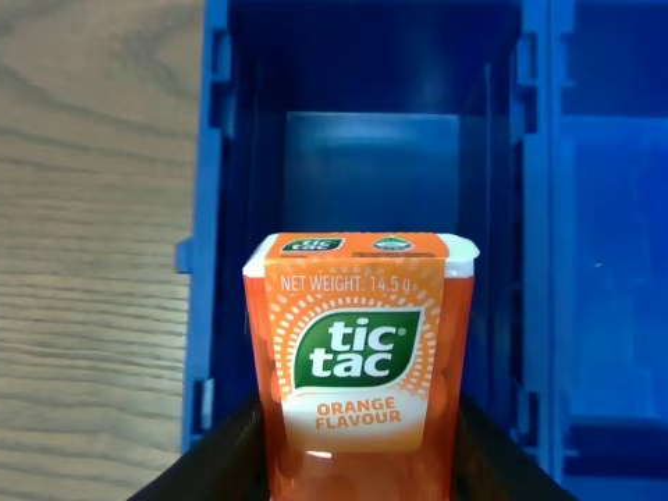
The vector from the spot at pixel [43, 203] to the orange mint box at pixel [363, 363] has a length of 21.3 cm.
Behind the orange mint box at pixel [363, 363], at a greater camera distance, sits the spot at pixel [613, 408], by 11.9 cm.
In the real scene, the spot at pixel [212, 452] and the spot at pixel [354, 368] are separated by 2.3 cm, point to point.
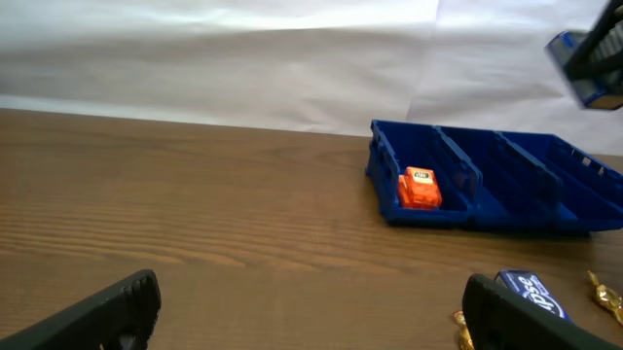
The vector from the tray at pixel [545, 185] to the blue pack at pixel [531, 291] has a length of 15.5 cm.
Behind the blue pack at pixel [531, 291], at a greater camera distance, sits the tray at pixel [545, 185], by 9.0 cm.
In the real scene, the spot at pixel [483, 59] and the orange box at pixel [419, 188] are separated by 31.7 cm, point to point.
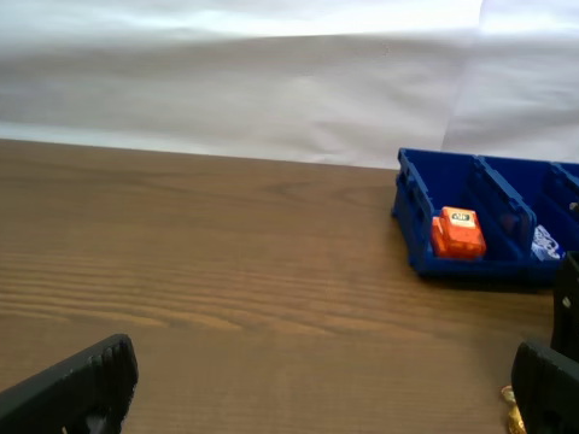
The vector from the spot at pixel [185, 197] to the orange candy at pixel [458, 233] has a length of 32.9 cm.
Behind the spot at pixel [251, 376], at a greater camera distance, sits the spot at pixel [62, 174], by 25.9 cm.
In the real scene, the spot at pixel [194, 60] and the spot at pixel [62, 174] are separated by 23.6 cm, point to point.
